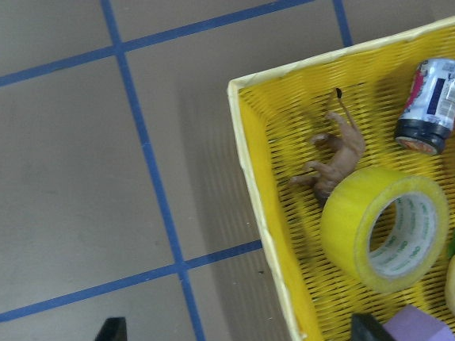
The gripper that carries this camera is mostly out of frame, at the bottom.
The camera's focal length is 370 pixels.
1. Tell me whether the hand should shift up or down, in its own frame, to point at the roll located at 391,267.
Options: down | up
down
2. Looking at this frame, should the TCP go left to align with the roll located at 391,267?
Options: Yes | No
No
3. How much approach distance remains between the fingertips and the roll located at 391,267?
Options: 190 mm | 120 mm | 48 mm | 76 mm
190 mm
